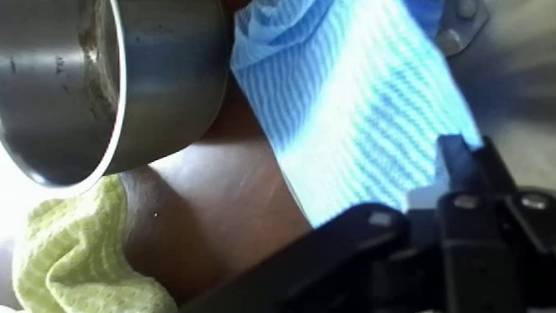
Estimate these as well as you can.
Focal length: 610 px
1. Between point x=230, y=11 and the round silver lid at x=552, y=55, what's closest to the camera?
the round silver lid at x=552, y=55
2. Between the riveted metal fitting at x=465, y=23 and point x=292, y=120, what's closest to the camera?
the riveted metal fitting at x=465, y=23
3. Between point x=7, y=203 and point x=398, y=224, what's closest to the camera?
point x=398, y=224
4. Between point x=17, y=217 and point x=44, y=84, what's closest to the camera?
point x=44, y=84
